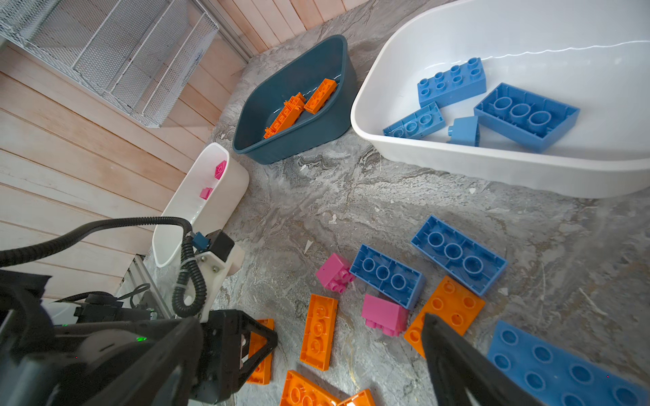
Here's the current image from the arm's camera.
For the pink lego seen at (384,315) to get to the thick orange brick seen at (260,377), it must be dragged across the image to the left.
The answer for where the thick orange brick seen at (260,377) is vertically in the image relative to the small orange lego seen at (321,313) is down.
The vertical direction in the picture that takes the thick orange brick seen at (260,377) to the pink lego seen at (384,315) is up.
